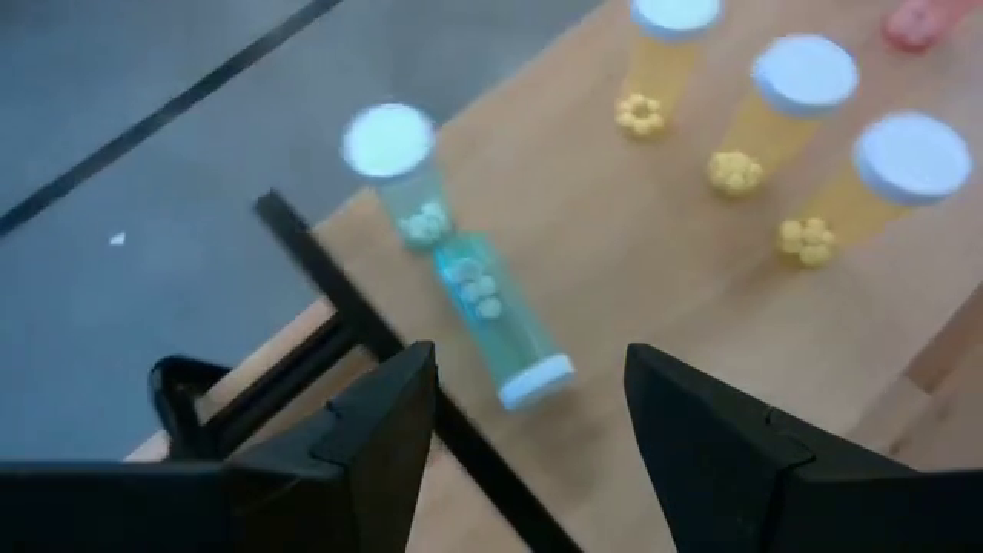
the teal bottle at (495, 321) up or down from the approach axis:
down
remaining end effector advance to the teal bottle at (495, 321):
7 cm
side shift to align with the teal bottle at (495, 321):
left: 1 cm
